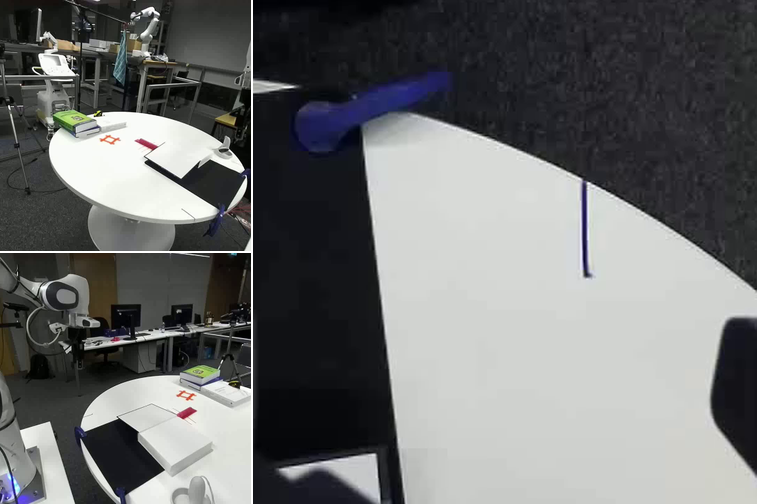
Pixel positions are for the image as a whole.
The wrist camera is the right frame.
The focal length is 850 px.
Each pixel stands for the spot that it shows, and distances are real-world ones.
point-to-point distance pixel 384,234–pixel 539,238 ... 3.6in
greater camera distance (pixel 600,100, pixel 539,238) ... Pixel 600,100
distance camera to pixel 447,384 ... 20.6in
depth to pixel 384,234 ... 19.6in
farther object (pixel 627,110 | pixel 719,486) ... Pixel 627,110
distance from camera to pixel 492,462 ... 21.3in
